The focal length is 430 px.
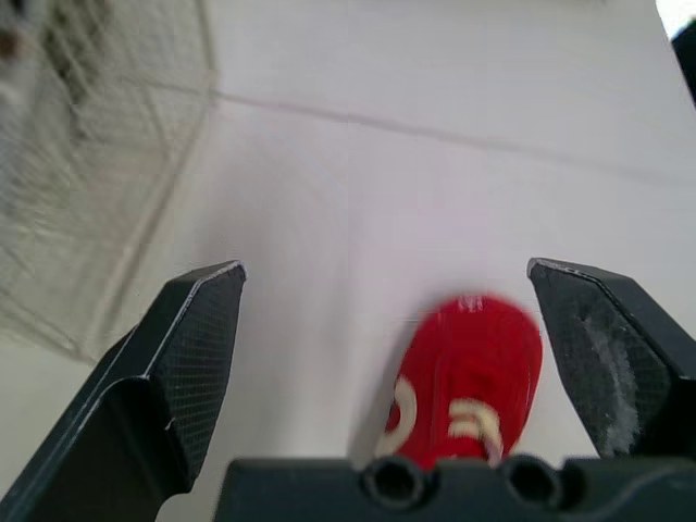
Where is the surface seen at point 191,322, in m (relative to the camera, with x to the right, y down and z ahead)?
(-0.027, 0.010, 0.071)

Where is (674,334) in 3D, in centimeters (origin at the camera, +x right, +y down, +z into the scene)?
(4.9, 1.1, 6.3)

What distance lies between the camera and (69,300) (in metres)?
0.245

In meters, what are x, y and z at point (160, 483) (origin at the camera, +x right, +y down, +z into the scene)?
(-0.030, 0.036, 0.067)

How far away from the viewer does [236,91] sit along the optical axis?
34.1cm

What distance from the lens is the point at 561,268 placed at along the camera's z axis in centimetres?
8.7

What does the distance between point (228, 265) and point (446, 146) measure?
28.4 cm

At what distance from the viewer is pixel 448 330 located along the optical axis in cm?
22.0

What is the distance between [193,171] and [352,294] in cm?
14.5

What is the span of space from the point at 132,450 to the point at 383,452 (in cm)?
15.1

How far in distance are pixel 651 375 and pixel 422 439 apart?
0.454ft

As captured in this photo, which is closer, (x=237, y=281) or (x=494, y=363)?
(x=237, y=281)

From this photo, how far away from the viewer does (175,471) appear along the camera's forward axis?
67 mm

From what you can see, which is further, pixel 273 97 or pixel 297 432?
pixel 273 97

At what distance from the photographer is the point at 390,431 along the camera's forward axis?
0.640 feet

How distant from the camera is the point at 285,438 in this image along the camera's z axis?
0.222m

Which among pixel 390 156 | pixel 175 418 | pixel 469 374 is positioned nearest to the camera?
pixel 175 418

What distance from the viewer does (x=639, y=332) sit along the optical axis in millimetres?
64

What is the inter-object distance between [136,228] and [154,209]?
1.9 cm

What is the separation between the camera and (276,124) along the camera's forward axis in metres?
0.331

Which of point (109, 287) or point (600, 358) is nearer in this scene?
point (600, 358)

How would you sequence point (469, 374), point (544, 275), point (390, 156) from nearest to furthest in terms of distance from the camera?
point (544, 275)
point (469, 374)
point (390, 156)
